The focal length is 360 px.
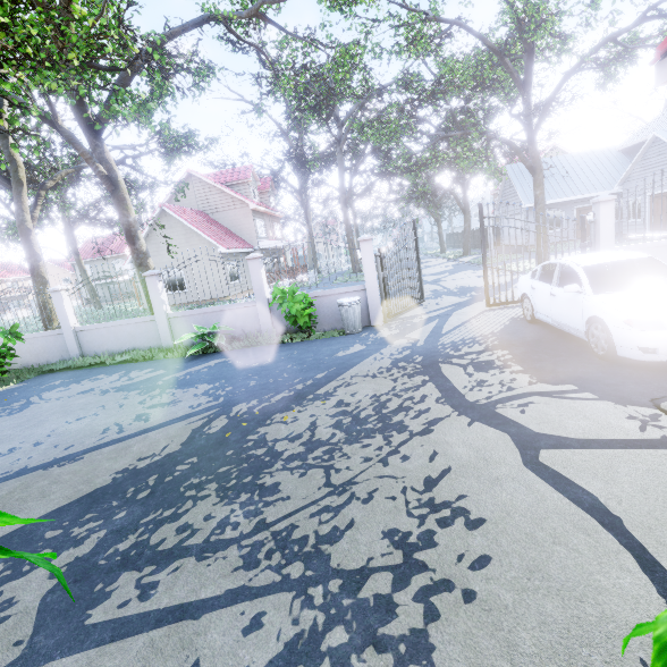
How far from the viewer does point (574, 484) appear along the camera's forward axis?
3154 mm

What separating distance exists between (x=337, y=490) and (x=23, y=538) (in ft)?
10.4

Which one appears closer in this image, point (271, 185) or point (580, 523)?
point (580, 523)

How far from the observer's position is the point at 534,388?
5050 mm

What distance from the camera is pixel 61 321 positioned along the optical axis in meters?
11.8

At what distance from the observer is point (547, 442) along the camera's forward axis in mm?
3797

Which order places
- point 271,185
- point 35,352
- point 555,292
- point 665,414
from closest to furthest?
point 665,414 → point 555,292 → point 35,352 → point 271,185

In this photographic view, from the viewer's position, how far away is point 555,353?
245 inches

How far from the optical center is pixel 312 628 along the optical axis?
2323 millimetres

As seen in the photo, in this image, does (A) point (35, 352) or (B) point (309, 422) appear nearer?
(B) point (309, 422)

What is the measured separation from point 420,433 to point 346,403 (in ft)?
4.87

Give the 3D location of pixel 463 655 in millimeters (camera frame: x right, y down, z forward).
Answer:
(720, 1780, 2042)

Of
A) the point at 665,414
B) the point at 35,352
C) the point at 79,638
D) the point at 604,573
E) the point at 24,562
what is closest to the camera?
the point at 604,573

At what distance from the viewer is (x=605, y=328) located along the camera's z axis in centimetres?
538

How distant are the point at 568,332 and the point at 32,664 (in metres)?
8.42

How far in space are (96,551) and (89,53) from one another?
16.7 metres

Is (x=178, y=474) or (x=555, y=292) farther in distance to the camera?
(x=555, y=292)

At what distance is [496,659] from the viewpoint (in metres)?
2.00

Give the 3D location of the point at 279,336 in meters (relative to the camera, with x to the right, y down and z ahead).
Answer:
(-1.60, 0.08, 10.78)

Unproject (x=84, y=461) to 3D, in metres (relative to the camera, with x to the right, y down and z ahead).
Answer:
(-3.47, 1.77, 5.12)

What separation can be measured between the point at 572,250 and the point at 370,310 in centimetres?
1770

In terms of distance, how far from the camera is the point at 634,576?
2304 mm

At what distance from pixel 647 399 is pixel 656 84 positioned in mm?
3344
